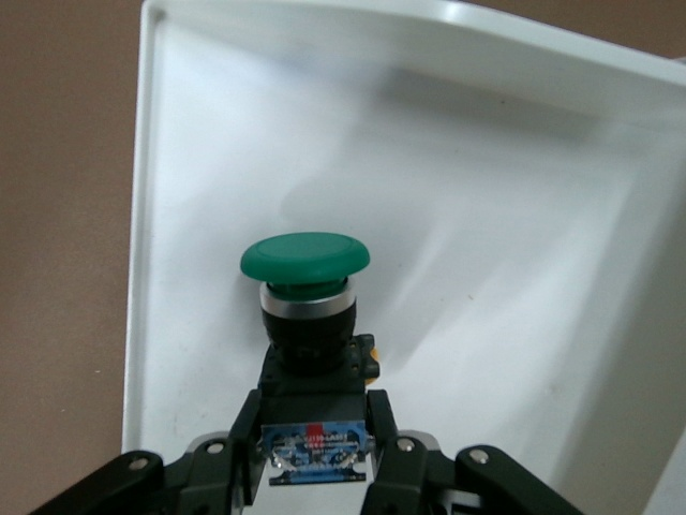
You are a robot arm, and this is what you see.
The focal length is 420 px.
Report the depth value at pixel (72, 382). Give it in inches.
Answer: That's 9.8 inches.
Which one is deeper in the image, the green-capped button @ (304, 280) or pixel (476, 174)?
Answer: I think pixel (476, 174).
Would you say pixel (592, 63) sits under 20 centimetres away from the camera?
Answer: yes
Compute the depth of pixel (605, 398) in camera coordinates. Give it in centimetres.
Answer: Depth: 19.2 centimetres.
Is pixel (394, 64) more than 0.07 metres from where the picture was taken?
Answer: yes
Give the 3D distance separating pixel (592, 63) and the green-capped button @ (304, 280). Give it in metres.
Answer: approx 0.093 metres
